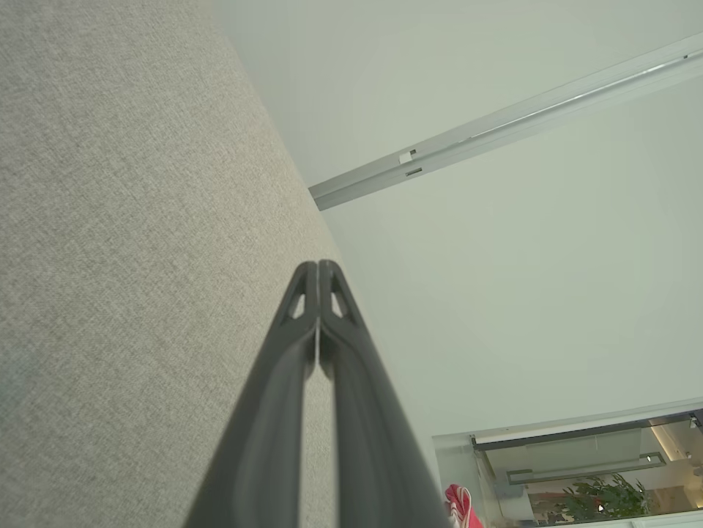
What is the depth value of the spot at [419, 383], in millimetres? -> approx. 1172 millimetres
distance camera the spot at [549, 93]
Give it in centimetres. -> approx. 67.4 centimetres
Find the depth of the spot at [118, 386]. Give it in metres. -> approx. 0.150 metres
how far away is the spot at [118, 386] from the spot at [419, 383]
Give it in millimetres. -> approx. 1117 millimetres
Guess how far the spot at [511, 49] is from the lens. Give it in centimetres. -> approx. 63.4 centimetres
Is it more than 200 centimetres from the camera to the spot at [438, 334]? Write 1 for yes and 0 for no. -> 0
